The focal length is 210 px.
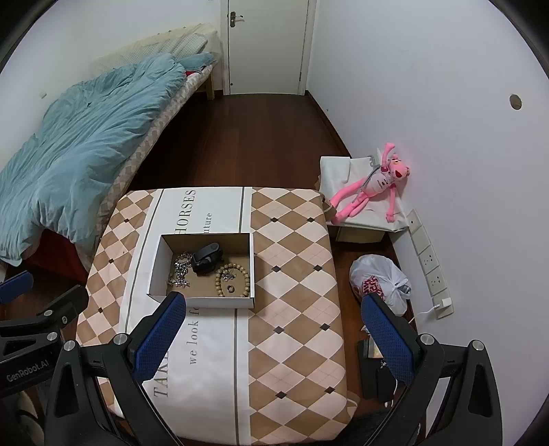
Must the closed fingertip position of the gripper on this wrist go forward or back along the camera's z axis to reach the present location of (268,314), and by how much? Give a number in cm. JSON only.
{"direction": "forward", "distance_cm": 23.1}

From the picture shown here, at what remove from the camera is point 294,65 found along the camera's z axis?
175.0 centimetres

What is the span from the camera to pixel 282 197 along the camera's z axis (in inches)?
20.43

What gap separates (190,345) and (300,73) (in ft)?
8.29

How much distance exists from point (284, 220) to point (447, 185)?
57.5 cm

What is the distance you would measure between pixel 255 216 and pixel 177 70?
1.30m

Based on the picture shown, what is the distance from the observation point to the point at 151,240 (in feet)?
1.41

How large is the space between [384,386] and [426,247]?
56.5 centimetres

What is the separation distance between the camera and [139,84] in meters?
0.85

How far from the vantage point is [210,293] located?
0.37 meters

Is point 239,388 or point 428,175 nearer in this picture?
point 239,388

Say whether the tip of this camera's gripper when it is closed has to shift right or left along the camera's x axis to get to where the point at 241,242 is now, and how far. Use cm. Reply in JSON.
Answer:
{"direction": "left", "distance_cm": 6.1}

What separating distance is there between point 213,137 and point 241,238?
53.35 inches

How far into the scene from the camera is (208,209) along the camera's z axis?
486 millimetres

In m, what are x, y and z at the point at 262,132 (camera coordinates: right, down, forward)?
(-0.083, -0.785, 1.513)

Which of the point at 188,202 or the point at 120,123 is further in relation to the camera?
the point at 120,123

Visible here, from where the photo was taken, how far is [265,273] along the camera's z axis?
40.4cm

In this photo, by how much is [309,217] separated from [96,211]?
58.8cm

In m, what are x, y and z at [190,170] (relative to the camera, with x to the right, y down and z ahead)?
(-0.517, -0.395, 1.225)

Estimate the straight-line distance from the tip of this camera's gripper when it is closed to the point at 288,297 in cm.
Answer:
26.5

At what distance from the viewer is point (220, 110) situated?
175.8cm

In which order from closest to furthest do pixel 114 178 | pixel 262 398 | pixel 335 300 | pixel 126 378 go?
pixel 126 378, pixel 262 398, pixel 335 300, pixel 114 178

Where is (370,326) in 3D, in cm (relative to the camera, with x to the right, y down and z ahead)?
(5.0, 4.8, 9.3)

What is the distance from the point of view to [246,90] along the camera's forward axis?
198.9 cm

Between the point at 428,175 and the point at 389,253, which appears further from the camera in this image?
the point at 389,253

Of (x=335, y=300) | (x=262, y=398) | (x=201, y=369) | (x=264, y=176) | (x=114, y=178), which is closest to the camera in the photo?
(x=262, y=398)

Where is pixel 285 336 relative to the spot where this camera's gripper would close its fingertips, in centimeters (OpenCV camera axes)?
(2.1, 14.2, 20.9)
